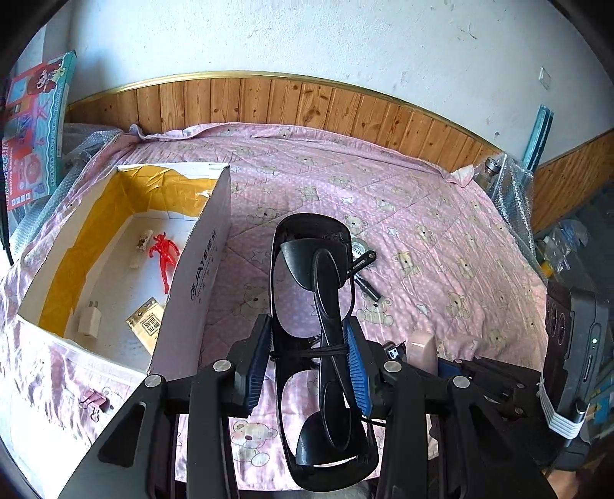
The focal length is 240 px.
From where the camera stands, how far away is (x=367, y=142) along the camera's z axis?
0.709m

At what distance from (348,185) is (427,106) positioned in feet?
1.505

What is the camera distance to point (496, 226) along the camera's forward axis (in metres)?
0.626

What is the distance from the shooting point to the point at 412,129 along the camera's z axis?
67.3 cm

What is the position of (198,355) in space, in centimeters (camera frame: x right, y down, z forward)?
(-13.1, 11.6, 24.8)

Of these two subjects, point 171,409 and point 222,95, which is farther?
point 222,95

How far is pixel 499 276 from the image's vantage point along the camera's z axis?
17.89 inches

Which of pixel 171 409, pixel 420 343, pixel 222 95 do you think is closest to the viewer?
pixel 171 409

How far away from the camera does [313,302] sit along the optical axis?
0.388 feet

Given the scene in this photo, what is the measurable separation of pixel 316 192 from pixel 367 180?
0.180 metres

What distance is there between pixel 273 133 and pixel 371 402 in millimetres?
753

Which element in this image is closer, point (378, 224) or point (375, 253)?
point (375, 253)

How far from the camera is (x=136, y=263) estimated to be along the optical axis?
1.037 ft

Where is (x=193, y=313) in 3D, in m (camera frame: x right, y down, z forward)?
(-0.123, 0.058, 0.232)

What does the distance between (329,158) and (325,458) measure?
70.6 cm

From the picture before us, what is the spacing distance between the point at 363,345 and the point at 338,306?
0.025 meters

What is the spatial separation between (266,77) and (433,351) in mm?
746

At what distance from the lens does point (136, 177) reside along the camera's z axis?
0.315 meters

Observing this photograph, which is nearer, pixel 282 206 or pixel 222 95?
pixel 282 206

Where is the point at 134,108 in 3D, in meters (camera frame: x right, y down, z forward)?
(-0.586, -0.513, 0.510)

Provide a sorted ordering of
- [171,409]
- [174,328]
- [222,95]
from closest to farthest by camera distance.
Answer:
[171,409] → [174,328] → [222,95]

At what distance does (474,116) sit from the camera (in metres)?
0.603

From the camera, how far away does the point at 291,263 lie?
116 millimetres
